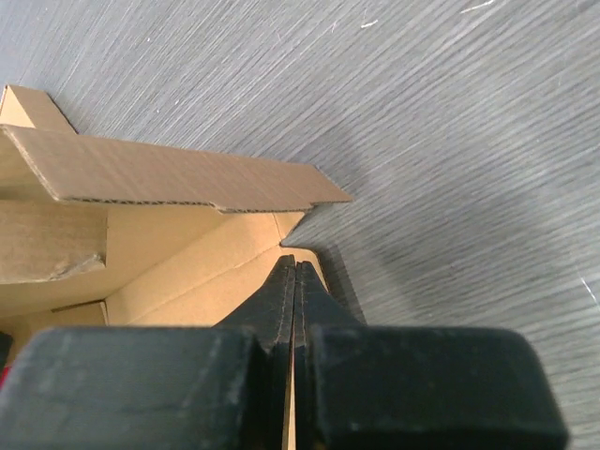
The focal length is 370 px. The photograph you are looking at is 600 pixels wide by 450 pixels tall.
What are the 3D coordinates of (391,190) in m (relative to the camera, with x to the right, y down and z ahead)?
(0.040, -0.015, 0.164)

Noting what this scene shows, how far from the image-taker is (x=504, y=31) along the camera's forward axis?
13.9cm

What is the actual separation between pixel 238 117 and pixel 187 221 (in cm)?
7.1

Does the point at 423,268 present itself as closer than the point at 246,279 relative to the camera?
Yes

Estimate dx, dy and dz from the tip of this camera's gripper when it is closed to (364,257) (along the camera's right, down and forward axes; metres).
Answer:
(0.032, -0.003, 0.022)

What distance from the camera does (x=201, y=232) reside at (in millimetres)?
220

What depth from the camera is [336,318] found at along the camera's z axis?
87 millimetres

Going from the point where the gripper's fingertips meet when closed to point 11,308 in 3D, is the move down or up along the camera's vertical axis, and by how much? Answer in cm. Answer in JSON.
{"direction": "down", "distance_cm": 3.5}

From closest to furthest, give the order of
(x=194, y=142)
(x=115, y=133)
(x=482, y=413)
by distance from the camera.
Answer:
(x=482, y=413), (x=194, y=142), (x=115, y=133)

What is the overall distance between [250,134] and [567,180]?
0.504ft

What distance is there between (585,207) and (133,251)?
8.13 inches

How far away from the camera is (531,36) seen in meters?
0.134

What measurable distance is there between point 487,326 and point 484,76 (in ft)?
0.325

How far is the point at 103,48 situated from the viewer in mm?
309

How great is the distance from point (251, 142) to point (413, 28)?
0.102m

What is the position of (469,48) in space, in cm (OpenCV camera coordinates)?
(6.7, -7.1, 14.6)

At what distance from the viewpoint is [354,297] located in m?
0.174

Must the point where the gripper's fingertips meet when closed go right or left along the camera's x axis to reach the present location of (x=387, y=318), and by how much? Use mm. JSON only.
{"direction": "right", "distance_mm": 41}

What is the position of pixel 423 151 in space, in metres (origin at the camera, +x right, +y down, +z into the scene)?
(0.052, -0.031, 0.156)

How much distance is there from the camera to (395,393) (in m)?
0.031

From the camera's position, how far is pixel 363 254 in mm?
172

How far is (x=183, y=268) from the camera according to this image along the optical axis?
9.57 inches

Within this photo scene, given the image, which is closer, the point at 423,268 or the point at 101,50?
the point at 423,268

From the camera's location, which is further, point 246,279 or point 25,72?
point 25,72

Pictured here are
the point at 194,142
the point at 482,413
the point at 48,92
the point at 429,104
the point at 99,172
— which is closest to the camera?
the point at 482,413

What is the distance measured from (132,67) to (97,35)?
2.76 inches

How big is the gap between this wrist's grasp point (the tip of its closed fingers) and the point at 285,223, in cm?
5.1
